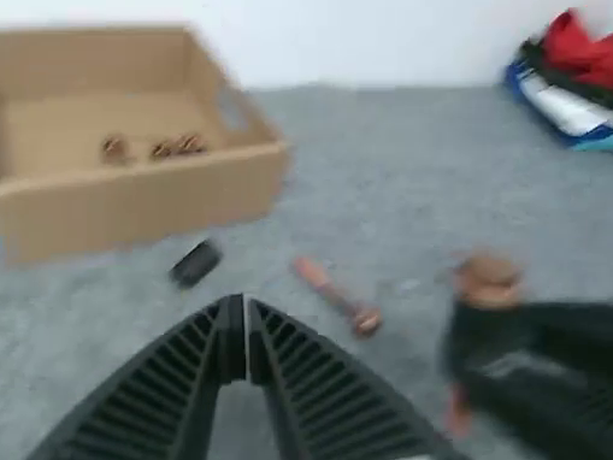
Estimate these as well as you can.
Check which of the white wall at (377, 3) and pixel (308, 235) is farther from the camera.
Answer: The white wall at (377, 3), I'd say.
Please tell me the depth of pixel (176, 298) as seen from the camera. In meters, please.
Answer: Somewhere near 0.345 m.
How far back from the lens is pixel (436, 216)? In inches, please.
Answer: 18.7 in from the camera.
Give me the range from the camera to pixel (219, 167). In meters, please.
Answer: 0.353 m from the camera.
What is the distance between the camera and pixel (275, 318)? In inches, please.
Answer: 4.8 in or so.
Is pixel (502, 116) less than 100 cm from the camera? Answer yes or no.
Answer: Yes
